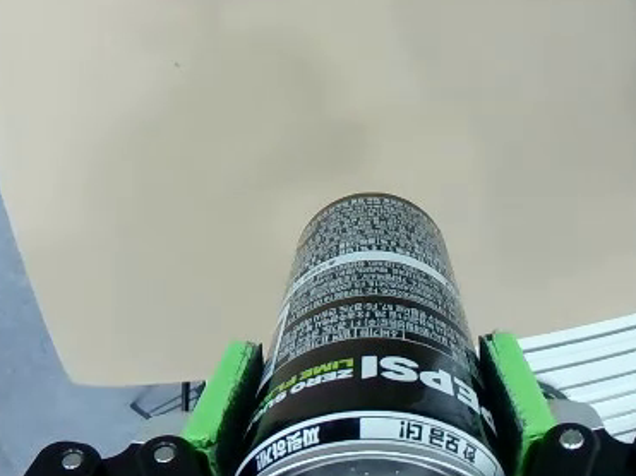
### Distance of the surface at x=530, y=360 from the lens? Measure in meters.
Roughly 0.641 m.

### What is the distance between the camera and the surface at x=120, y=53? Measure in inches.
Roughly 15.9 in.

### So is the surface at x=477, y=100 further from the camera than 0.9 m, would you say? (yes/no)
No.

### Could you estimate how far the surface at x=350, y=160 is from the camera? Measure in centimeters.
Roughly 42.2 cm.

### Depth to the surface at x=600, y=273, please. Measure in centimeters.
Roughly 43.9 cm.

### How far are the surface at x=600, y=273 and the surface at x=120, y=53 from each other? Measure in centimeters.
Roughly 38.6 cm.

